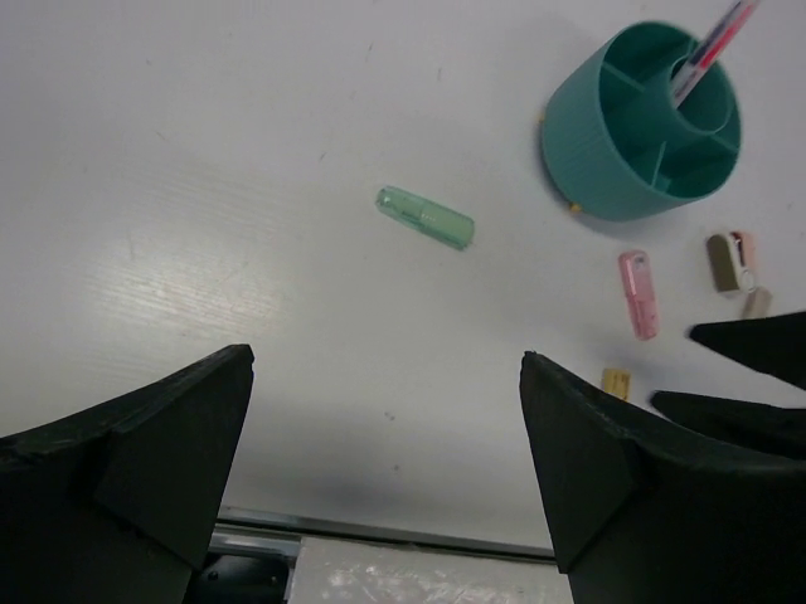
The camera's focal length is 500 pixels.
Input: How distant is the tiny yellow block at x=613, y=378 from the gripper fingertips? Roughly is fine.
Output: Distance is 36 centimetres.
